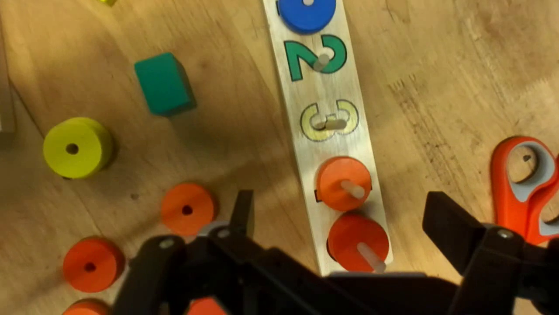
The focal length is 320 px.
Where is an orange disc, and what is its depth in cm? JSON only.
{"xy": [338, 186], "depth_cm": 21.7}
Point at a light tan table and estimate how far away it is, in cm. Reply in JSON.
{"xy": [244, 148], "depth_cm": 23.0}
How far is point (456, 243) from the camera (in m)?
0.13
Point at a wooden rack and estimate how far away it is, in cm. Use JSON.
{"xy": [321, 93], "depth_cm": 22.0}
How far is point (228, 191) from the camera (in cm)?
23.1
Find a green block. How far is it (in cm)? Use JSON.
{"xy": [161, 83], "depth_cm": 19.0}
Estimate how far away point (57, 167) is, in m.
0.20
